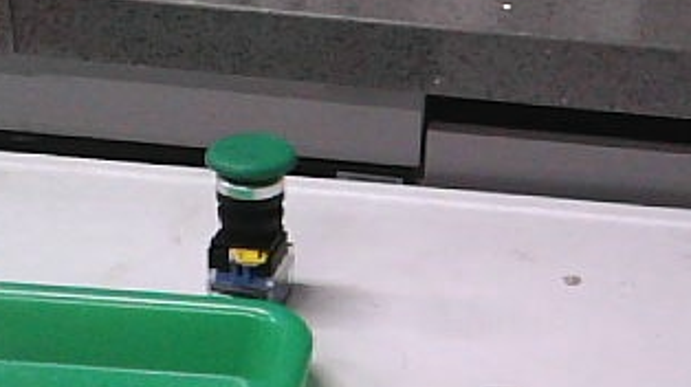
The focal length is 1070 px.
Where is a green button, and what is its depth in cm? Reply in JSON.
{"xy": [245, 157], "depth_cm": 46.6}
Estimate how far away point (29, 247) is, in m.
0.533
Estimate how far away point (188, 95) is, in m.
0.615
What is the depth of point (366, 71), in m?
0.595
